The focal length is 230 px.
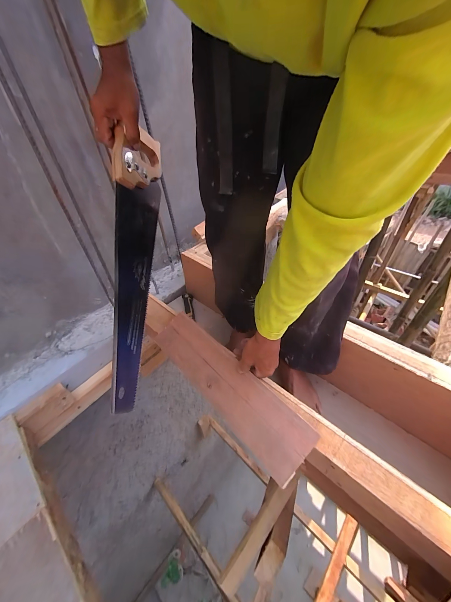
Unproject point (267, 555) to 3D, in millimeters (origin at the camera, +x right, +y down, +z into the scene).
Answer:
(87, 529, 489)

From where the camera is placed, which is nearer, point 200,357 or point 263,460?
point 263,460

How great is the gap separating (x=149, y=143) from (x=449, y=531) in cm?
81.7

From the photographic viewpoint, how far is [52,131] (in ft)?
2.021

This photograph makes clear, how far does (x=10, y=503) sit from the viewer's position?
51.7cm

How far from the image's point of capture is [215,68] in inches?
13.19

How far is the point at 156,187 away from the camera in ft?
1.683

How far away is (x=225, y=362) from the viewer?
19.83 inches

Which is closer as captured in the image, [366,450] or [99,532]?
[366,450]

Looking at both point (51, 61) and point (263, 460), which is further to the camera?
point (51, 61)

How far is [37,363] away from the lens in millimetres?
786

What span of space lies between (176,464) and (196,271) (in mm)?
1687

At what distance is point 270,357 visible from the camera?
43.5cm

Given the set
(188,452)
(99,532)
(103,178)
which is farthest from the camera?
(188,452)

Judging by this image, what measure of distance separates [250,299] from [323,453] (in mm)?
348

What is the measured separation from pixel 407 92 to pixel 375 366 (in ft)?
1.768

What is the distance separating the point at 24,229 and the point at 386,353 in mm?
965

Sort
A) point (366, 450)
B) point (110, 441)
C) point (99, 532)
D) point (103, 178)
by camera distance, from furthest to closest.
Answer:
point (99, 532)
point (110, 441)
point (103, 178)
point (366, 450)

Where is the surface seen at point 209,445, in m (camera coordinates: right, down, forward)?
(-0.152, 1.339, 2.175)

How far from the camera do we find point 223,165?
0.398m

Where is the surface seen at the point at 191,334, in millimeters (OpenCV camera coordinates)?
(-84, 81, 570)

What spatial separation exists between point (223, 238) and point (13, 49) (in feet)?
2.066

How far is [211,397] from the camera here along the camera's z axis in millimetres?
476
